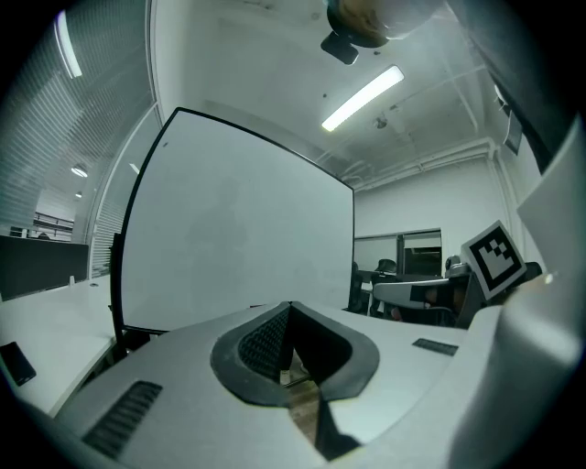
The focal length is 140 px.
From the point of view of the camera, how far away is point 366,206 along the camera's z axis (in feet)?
8.847

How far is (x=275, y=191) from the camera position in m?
0.565

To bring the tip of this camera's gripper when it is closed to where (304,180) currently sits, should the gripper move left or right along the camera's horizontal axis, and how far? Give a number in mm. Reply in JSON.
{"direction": "right", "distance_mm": 53}

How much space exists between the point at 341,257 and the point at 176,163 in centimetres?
87.8

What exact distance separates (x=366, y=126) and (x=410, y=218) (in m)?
1.698

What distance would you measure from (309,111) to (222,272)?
2451mm

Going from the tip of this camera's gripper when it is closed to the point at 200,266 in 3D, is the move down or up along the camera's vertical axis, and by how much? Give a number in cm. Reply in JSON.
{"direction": "down", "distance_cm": 4.8}

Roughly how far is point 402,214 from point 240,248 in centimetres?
275.8

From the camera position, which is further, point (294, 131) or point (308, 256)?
point (294, 131)

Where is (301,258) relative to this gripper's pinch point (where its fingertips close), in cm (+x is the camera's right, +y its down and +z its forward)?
(3.5, 5.7, 50.3)

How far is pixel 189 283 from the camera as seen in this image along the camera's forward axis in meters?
0.360

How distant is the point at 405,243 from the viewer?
2.117 metres

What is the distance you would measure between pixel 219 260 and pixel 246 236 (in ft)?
0.411

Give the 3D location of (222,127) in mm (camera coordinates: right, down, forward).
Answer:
(-280, -433, 444)

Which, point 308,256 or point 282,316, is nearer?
point 282,316

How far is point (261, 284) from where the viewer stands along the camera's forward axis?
496 millimetres

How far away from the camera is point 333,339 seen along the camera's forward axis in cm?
6.2

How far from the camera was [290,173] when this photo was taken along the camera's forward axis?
0.619 m

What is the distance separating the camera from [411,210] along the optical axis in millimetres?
1975

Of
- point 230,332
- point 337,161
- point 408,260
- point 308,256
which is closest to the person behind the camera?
point 230,332

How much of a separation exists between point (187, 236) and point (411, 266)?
2.986 meters

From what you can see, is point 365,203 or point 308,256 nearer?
point 308,256

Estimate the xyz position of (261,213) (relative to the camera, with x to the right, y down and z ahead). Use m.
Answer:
(-0.118, -0.079, 0.522)

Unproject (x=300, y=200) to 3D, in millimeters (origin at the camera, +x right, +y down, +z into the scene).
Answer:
(40, -161, 638)

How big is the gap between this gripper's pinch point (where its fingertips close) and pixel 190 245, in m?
0.419

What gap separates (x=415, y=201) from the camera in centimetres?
191.8

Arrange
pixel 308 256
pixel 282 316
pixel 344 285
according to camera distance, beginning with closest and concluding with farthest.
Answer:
pixel 282 316, pixel 308 256, pixel 344 285
